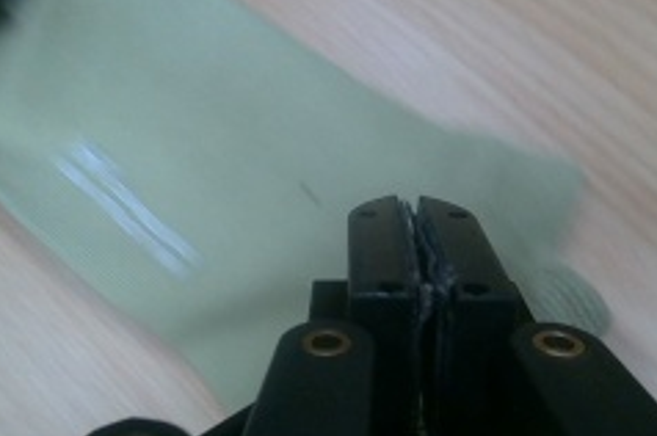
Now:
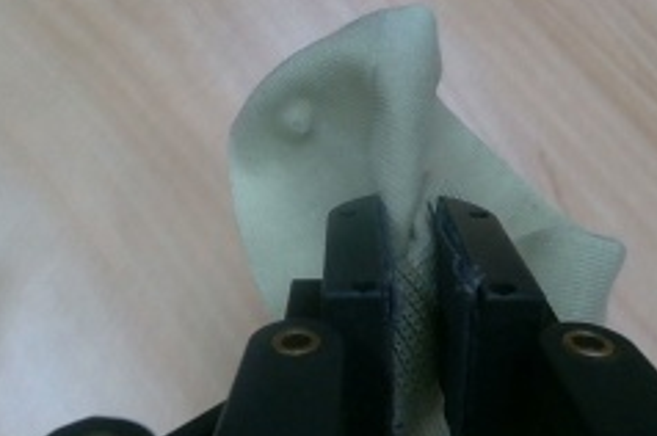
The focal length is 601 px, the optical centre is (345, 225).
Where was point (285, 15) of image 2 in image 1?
out of view
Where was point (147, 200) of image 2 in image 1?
out of view
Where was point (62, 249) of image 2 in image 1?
out of view
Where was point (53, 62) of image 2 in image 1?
out of view
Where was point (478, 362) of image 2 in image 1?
on the gripper
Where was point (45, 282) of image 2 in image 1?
out of view
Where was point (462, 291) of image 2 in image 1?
on the gripper
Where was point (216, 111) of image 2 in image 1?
out of view
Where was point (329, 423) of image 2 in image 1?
on the gripper
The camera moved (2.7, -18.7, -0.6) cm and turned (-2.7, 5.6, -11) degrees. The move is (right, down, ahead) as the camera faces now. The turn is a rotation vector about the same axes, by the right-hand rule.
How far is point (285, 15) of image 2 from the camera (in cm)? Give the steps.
In image 1: out of view, so can't triangulate
Depth ≈ 22.4 cm
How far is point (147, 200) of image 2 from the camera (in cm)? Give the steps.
In image 1: out of view, so can't triangulate
Depth ≈ 19.8 cm
